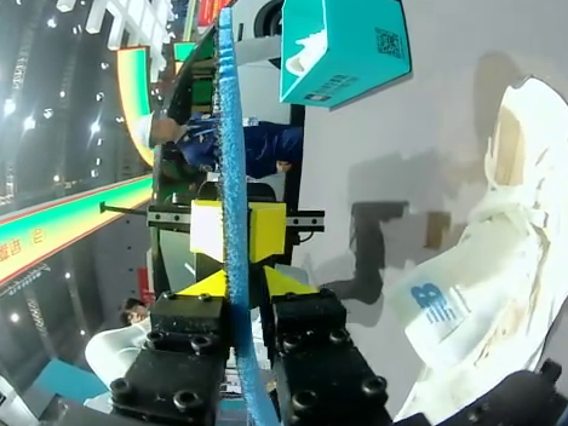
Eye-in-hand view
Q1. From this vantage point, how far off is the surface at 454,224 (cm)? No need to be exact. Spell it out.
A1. Twenty-five centimetres

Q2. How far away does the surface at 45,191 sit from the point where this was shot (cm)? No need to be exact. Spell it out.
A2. Three hundred sixty-nine centimetres

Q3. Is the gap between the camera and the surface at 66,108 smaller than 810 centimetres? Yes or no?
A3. Yes

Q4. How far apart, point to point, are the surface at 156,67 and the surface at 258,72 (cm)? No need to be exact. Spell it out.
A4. Four hundred eighty-four centimetres

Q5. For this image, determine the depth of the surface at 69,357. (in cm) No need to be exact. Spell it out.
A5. Four hundred five centimetres

